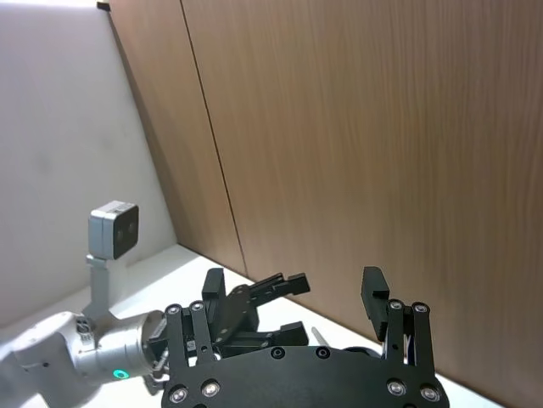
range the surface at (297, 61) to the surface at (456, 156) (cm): 23.7
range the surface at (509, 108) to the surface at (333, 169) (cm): 22.0
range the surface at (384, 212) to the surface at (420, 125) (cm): 12.4
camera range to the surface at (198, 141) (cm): 72.5
